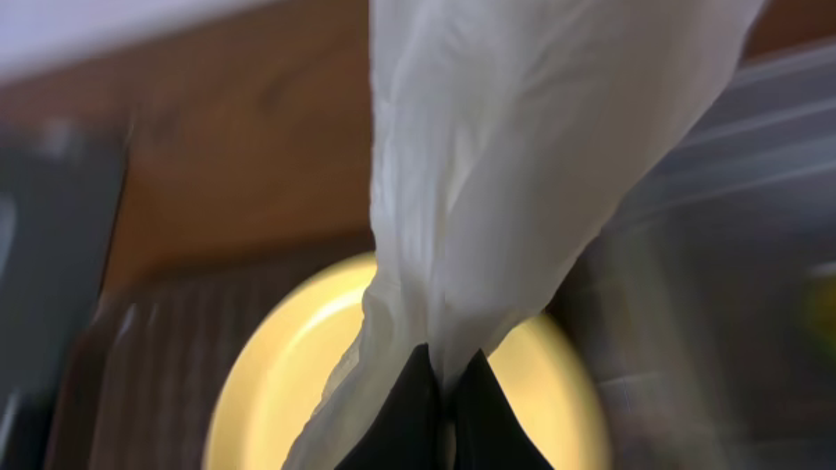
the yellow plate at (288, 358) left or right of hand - left
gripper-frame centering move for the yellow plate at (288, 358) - 8.4cm to the left, 10.0cm down
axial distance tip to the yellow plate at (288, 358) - 11.9cm
